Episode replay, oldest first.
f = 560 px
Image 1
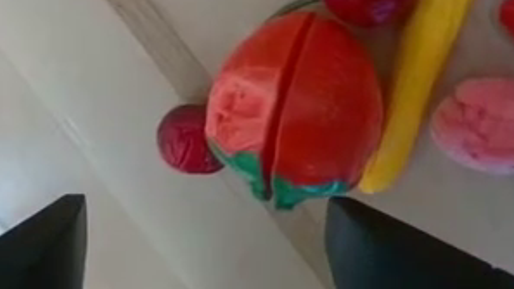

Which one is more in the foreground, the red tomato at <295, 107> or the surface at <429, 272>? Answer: the surface at <429, 272>
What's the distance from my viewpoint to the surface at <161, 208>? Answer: 0.195 metres
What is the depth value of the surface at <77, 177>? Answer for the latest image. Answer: 0.197 metres
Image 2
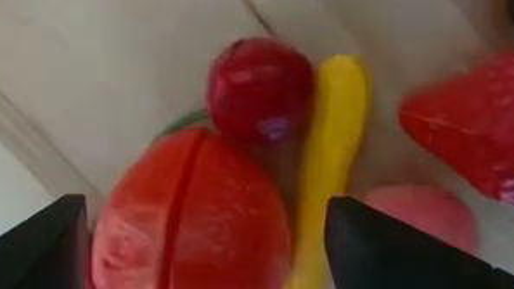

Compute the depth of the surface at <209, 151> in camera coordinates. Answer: 0.123 metres
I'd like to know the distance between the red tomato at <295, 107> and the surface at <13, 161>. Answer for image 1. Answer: 0.122 metres
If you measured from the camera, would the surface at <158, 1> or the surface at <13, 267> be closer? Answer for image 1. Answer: the surface at <13, 267>
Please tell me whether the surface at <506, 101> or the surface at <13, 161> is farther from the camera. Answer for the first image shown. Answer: the surface at <13, 161>
